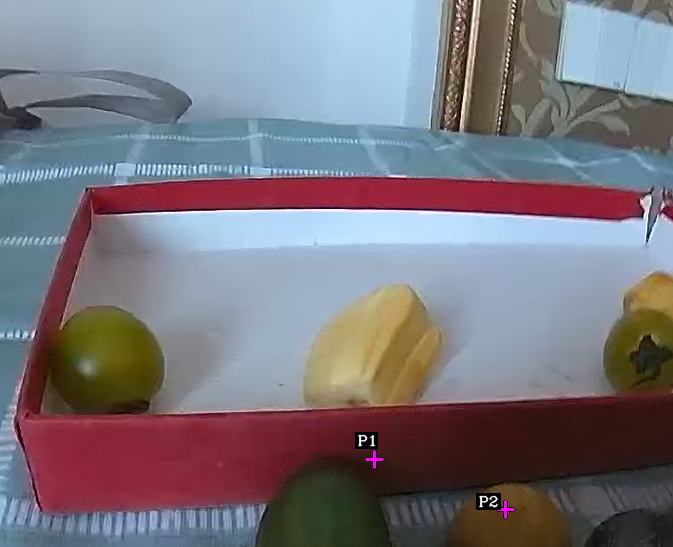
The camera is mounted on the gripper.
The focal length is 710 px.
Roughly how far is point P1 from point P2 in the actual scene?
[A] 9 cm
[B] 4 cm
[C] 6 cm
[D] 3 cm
B
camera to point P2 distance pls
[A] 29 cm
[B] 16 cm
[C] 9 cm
B
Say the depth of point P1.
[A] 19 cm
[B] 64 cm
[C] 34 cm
A
